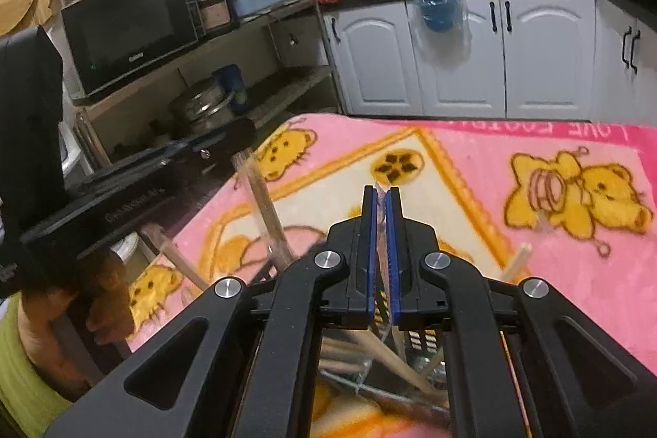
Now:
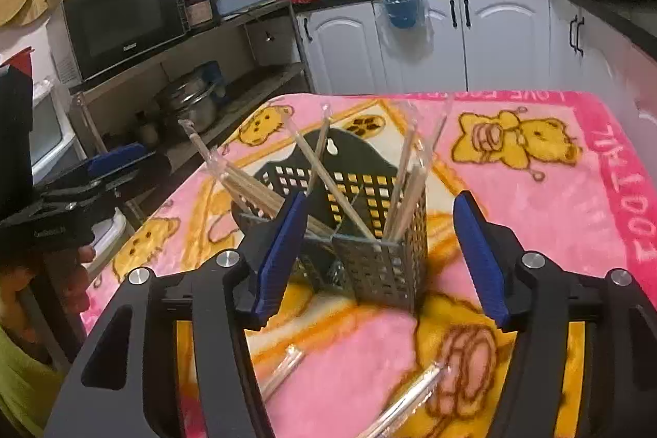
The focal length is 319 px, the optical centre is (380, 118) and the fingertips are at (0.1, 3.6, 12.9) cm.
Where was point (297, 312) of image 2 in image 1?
[316, 414]
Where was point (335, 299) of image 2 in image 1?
[358, 405]
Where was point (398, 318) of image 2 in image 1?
[430, 434]
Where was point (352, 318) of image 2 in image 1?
[378, 429]
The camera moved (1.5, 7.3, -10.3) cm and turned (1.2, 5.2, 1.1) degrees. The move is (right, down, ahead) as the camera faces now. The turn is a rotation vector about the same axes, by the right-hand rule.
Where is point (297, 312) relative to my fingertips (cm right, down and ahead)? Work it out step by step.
Same point in image 1: (316, 414)
Lens distortion: too large to triangulate
Estimated depth ~ 28.1 cm
Right of the camera ~ -8.6 cm
Down from the camera ~ 20.4 cm
Offset = (right, down, depth) - fingertips = (-8.6, 20.4, 28.1) - (0.1, 3.6, 12.9) = (-8.7, 16.8, 15.2) cm
Is that point where the fingertips would close? no
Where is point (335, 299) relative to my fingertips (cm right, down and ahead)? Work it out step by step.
Same point in image 1: (358, 405)
Lens distortion: too large to triangulate
Estimated depth ~ 29.2 cm
Right of the camera ~ -4.6 cm
Down from the camera ~ 18.9 cm
Offset = (right, down, depth) - fingertips = (-4.6, 18.9, 29.2) - (0.1, 3.6, 12.9) = (-4.7, 15.3, 16.3) cm
Is that point where the fingertips would close? no
